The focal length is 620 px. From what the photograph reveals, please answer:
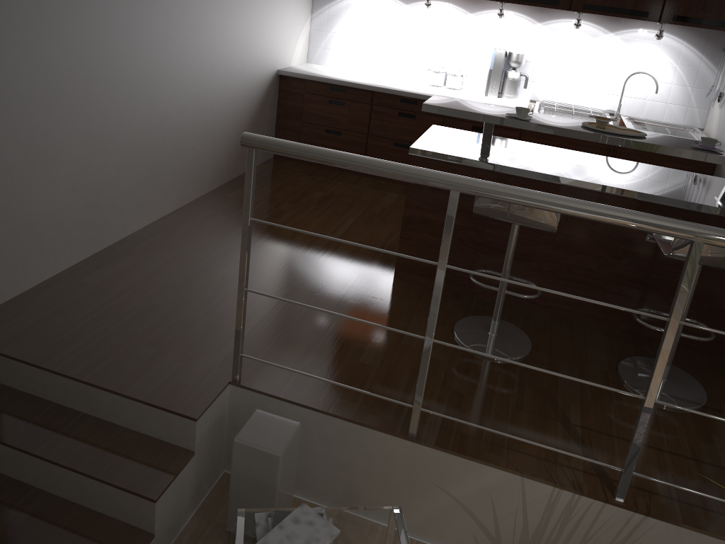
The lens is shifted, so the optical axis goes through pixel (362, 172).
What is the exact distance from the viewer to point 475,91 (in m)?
5.51

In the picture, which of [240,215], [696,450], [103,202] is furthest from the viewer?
[240,215]

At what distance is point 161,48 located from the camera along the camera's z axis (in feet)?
12.0

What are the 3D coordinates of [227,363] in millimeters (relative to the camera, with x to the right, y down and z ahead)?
(-579, 817, 2662)

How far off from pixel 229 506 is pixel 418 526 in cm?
75

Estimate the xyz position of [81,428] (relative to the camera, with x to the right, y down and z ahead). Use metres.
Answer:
(-1.09, 0.99, 2.41)

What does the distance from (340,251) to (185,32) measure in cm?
167

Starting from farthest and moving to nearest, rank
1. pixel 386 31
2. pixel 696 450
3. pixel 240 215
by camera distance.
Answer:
pixel 386 31 → pixel 240 215 → pixel 696 450

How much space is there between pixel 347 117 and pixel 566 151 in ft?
6.79

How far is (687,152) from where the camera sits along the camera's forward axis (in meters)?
2.84

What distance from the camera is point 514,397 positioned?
267 cm

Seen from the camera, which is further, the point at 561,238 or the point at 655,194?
the point at 561,238

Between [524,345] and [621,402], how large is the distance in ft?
1.64

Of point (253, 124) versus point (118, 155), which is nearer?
point (118, 155)

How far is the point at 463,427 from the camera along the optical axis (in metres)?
2.45

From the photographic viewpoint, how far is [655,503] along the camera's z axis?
2.19m

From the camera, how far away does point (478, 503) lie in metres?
2.34

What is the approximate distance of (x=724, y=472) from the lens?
2391 millimetres

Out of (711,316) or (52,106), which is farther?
(711,316)

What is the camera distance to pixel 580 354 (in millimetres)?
3069

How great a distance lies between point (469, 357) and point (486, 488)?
686mm

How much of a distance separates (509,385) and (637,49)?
341 centimetres

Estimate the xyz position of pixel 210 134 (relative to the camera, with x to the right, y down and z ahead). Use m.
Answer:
(-1.09, -0.27, 4.43)
